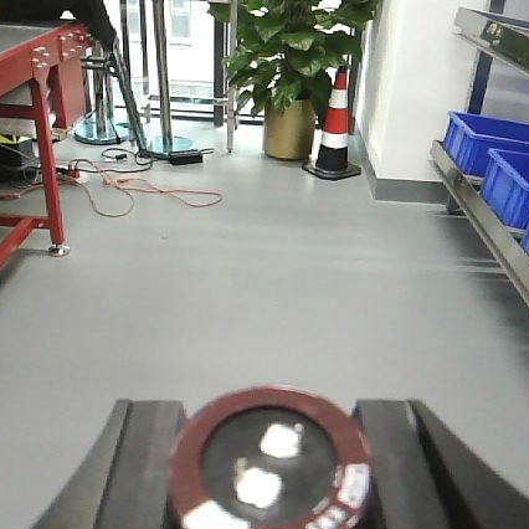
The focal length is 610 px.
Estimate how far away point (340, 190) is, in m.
3.018
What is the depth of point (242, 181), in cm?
306.9
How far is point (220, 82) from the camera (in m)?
3.699
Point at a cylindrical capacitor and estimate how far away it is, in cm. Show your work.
Position in the image: (270, 471)
Edge pixels: (170, 491), (368, 491)
Size in pixels = 368 − 170 = 198 px
Real size ≈ 2.9 cm
Distance from the camera = focal length × real size / size in pixels = 610 × 2.9 / 198 = 8.9 cm
